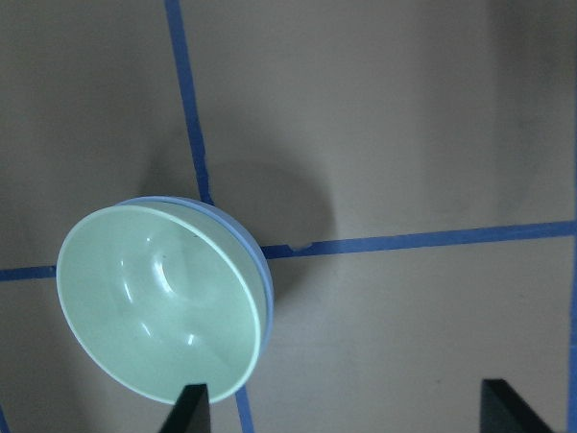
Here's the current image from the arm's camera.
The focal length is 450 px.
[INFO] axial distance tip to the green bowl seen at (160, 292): 15.3 cm.
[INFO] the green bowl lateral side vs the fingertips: Left.
